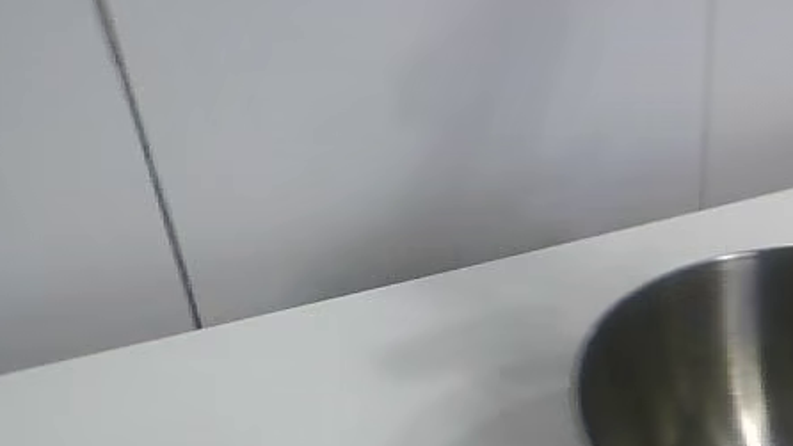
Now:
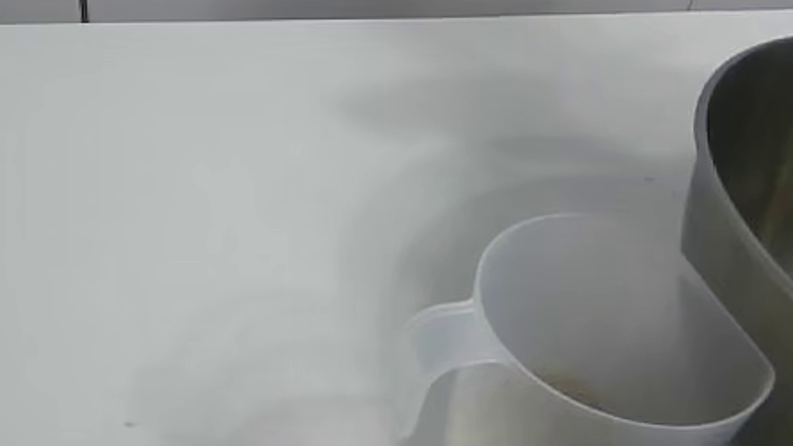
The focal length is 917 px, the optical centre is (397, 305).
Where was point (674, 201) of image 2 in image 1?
hidden
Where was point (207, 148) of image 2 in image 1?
[270, 423]
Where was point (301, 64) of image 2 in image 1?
[345, 338]
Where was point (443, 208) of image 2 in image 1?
[454, 436]
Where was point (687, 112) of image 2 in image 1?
hidden
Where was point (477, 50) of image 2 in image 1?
[490, 293]
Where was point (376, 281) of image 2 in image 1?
out of view
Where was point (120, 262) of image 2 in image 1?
out of view
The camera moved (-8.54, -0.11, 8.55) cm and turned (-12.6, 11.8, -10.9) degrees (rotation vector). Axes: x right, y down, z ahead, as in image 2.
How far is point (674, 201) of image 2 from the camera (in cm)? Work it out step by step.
In image 1: hidden, so can't triangulate
Depth by eye ≈ 39.0 cm
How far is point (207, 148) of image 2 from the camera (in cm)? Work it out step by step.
In image 1: (270, 423)
Lens distortion: small
With the camera's turn undone = (270, 423) rotated by (12.6, -11.8, 10.9) degrees = (68, 176)
Shift in x = 68 − 207 = -139 px
Pixels from centre = 68 − 397 = -329 px
Depth = (focal length × move right − pixels from centre × move ahead) ÷ shift = (917 × (-8.54) − (-329) × 8.55) ÷ (-139) = (-7831.18 − (-2812.95)) ÷ (-139) = -5018.23 ÷ (-139) = 36.1 cm
